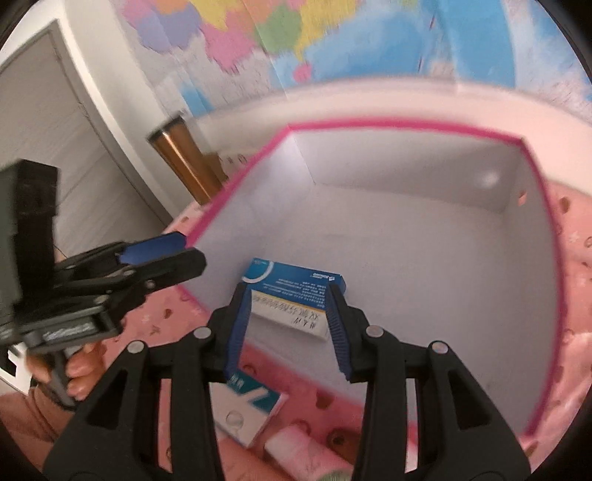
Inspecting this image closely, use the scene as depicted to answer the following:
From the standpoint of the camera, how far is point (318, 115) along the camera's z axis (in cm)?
30.3

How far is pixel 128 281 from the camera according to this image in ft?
0.30

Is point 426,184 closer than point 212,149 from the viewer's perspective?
Yes

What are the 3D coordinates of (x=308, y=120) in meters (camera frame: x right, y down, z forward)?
(0.032, -0.172, 0.321)

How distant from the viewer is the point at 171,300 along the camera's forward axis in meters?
0.30

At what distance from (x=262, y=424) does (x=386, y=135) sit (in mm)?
306

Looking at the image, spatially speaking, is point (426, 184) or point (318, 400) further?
point (426, 184)

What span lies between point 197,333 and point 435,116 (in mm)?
296

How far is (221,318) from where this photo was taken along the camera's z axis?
0.276 feet

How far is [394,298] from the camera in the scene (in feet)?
0.63

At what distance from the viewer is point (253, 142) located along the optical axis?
1.422ft

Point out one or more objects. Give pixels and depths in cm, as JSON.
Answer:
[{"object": "pink-rimmed storage box", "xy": [407, 126], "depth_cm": 19.5}]

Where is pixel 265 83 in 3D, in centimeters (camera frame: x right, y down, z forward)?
(-3.4, -23.3, 30.3)

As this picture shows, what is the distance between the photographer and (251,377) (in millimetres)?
176

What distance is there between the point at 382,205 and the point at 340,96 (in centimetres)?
15.4

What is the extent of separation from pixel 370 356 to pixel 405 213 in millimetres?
225

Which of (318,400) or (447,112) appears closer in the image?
(318,400)

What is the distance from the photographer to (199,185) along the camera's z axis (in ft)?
1.42
